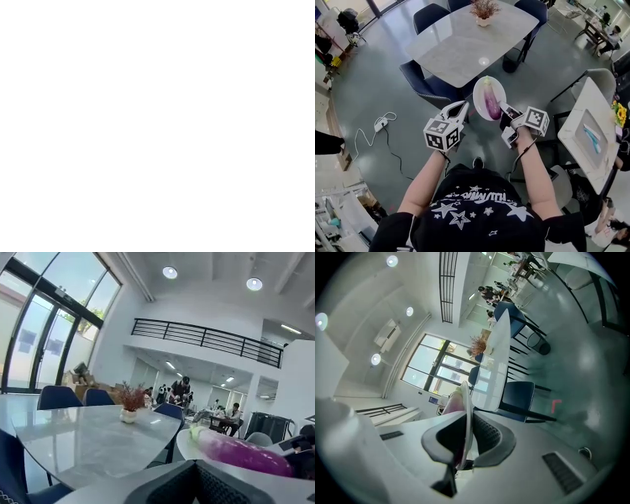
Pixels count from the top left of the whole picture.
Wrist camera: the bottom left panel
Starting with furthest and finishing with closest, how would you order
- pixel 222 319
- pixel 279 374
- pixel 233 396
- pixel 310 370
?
pixel 233 396
pixel 222 319
pixel 279 374
pixel 310 370

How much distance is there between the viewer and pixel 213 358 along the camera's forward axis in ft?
23.503

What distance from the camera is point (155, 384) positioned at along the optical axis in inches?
567.25

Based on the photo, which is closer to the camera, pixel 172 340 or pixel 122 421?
pixel 122 421

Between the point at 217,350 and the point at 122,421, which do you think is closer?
the point at 122,421

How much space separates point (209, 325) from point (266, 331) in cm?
446.8

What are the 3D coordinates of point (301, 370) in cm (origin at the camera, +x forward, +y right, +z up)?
(373.1, 682.9, 78.9)

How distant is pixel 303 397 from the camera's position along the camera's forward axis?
3.217 meters

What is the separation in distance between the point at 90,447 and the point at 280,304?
12.031 m

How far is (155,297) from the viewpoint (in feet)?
33.723

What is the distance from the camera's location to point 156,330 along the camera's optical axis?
30.919ft

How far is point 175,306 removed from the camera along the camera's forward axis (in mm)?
9258

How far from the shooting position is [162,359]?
456.82 inches

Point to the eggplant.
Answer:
(246, 456)

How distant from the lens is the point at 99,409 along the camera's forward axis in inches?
61.55

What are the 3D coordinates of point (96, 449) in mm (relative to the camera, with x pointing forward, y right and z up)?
(731, -407, -426)

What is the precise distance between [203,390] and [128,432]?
465.16 inches

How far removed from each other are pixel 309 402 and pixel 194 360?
7.294 m
